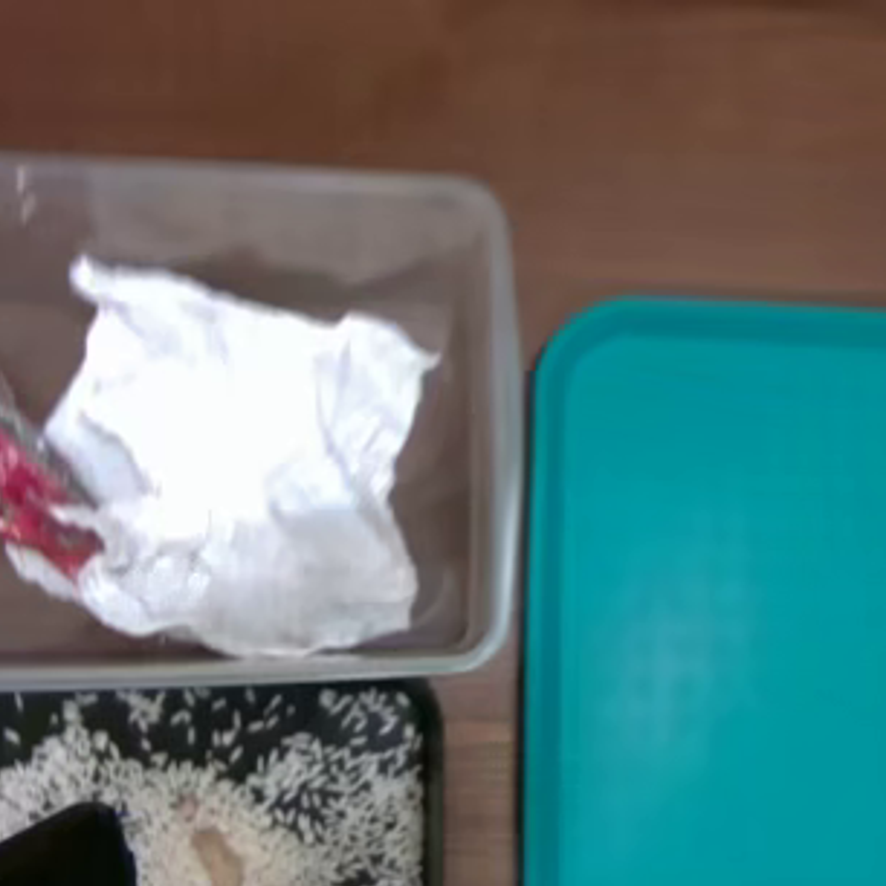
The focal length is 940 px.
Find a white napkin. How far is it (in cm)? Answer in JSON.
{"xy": [230, 418], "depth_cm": 40.8}
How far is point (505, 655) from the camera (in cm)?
42.5
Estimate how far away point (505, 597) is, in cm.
33.7
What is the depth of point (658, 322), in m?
0.456
